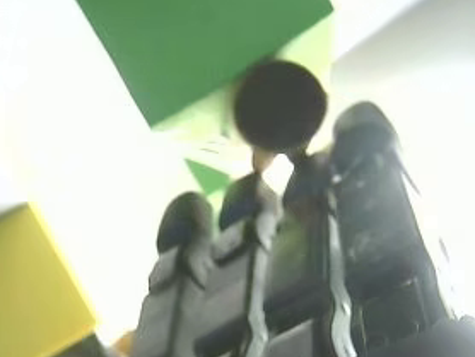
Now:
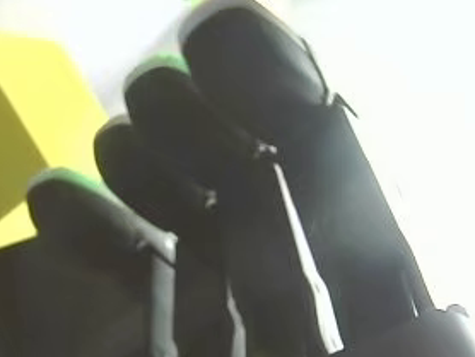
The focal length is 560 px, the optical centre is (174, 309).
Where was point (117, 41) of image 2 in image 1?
[114, 201]
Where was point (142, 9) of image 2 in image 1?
[141, 181]
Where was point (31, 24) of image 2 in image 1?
[69, 197]
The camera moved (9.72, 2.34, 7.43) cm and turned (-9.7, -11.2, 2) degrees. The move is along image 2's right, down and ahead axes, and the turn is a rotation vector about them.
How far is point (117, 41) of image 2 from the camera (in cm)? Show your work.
Same point in image 1: (114, 201)
Lens distortion: small
Corrected for the turn = (114, 201) rotated by (9.7, 11.2, -2) degrees = (218, 99)
Shift in x = 218 - 117 = 101 px
Pixels from centre = 218 - 174 = 44 px
Depth = (focal length * move right - pixels from centre * move ahead) / shift = (560 * 9.72 - 44 * 7.43) / 101 = (5443.2 - 326.92) / 101 = 5116.28 / 101 = 50.7 cm
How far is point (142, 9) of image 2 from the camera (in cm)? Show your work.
Same point in image 1: (141, 181)
Lens distortion: small
Corrected for the turn = (141, 181) rotated by (9.7, 11.2, -2) degrees = (246, 74)
Shift in x = 246 - 142 = 104 px
Pixels from centre = 246 - 174 = 72 px
Depth = (focal length * move right - pixels from centre * move ahead) / shift = (560 * 9.72 - 72 * 7.43) / 104 = (5443.2 - 534.96) / 104 = 4908.24 / 104 = 47.2 cm
